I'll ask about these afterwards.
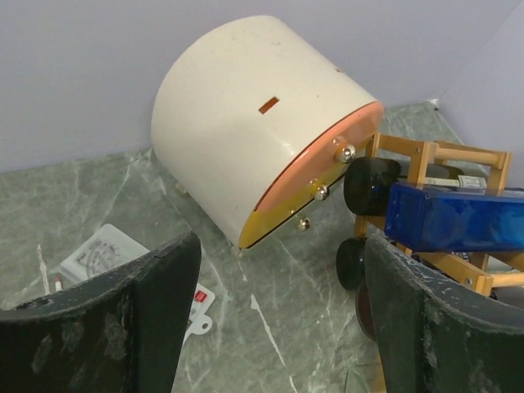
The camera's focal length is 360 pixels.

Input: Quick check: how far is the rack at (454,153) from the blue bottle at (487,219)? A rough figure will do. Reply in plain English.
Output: About 90 millimeters, straight-line.
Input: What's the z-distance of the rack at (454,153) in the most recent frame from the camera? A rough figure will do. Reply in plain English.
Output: Close to 395 millimeters.
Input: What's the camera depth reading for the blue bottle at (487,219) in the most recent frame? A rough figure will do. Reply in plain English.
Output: 342 millimeters or so.
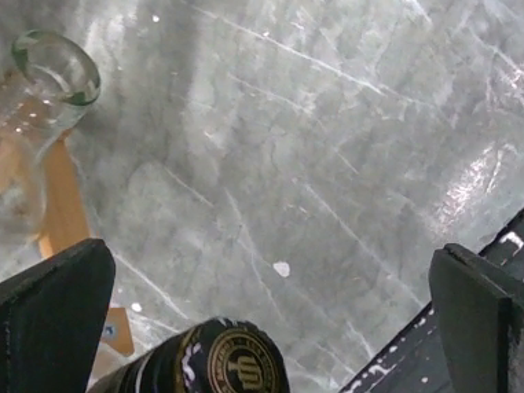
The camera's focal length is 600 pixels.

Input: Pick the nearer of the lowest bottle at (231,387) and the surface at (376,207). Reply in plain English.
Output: Closer: the lowest bottle at (231,387)
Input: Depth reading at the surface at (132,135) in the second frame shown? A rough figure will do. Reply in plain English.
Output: Estimated at 285 millimeters.
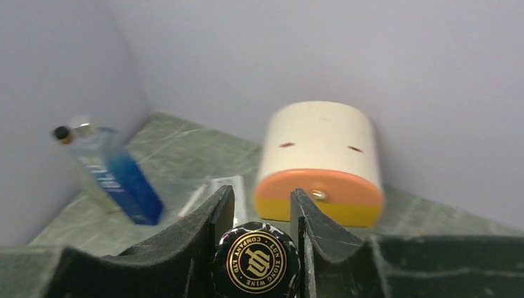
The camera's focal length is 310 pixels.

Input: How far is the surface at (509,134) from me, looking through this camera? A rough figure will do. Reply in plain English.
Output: Somewhere near 505 millimeters.
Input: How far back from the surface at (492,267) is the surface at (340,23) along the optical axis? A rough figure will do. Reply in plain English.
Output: 487 millimeters behind.
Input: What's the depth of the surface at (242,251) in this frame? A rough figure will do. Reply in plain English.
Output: Approximately 96 millimeters.
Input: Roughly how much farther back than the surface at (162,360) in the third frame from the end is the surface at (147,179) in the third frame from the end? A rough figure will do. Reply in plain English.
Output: Estimated 437 millimeters.
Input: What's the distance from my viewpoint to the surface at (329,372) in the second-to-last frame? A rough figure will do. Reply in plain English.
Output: Somewhere near 356 millimeters.
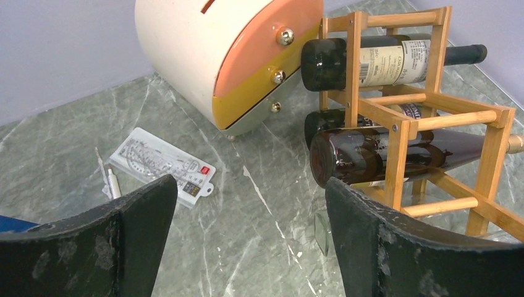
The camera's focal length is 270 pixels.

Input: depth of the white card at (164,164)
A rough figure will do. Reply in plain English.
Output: I'd say 469 millimeters.
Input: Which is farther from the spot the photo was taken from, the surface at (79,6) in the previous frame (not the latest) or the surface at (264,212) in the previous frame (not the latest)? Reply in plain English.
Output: The surface at (79,6) in the previous frame (not the latest) is further.
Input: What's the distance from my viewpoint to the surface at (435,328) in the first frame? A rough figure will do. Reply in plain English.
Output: It's 71 millimeters away.
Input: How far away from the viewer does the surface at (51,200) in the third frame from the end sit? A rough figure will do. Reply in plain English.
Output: The depth is 260 millimeters.
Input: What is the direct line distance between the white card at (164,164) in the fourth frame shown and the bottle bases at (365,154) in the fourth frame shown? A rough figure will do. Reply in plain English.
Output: They're about 334 millimeters apart.
